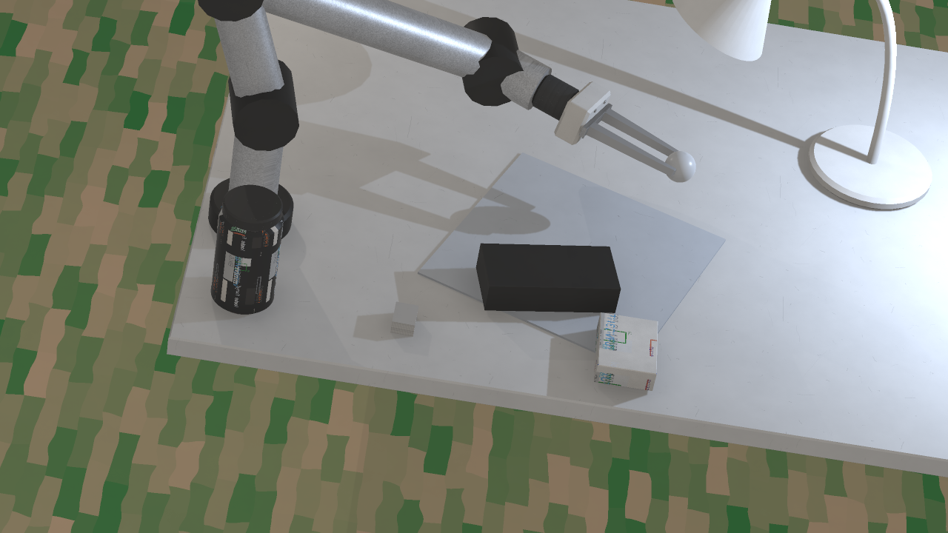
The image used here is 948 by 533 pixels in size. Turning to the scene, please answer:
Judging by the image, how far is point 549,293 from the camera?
3.064m

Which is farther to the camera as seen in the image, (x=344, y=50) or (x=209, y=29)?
(x=209, y=29)

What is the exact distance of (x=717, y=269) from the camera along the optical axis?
3192mm

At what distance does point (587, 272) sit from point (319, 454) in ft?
2.579

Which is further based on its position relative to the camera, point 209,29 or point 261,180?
point 209,29

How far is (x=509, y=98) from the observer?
3.199 meters

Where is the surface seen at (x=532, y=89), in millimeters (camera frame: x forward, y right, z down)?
(3173, 70, -211)

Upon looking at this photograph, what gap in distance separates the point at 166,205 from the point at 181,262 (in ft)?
0.442

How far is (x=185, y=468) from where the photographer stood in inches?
145.05

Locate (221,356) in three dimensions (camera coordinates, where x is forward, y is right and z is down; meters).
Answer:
(2.974, -0.283, 0.101)

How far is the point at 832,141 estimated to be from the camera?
3.393 meters

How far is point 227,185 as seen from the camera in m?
3.123

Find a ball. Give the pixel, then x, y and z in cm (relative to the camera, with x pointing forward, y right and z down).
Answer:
[681,166], at (314.9, 24.6, -11.9)

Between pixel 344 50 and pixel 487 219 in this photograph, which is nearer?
pixel 487 219

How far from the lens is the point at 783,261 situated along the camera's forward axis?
322.1cm

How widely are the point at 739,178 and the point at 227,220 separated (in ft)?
2.393

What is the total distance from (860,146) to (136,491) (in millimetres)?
1086

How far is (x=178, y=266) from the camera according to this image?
13.133ft
